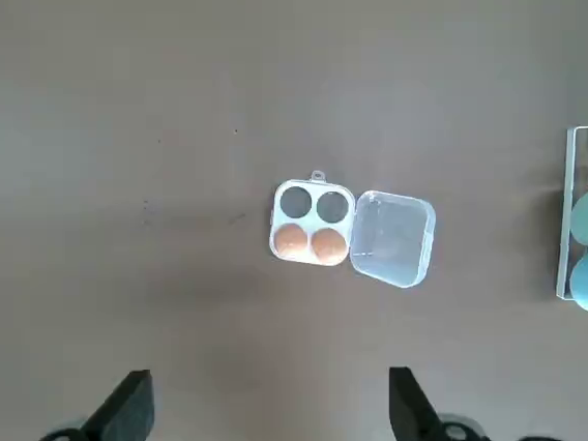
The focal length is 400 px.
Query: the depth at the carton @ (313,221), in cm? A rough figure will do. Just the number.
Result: 51
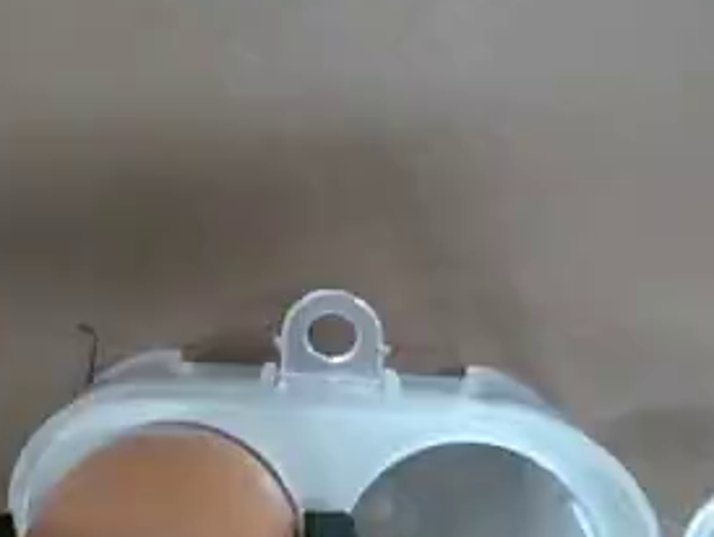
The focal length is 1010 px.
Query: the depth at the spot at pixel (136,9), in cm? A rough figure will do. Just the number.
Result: 17
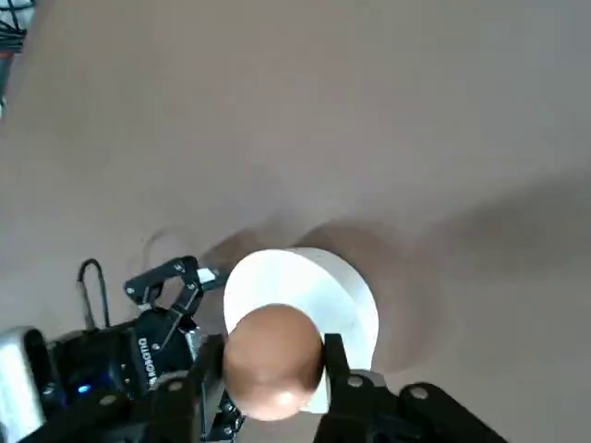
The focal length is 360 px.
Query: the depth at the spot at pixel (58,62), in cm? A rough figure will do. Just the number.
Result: 41
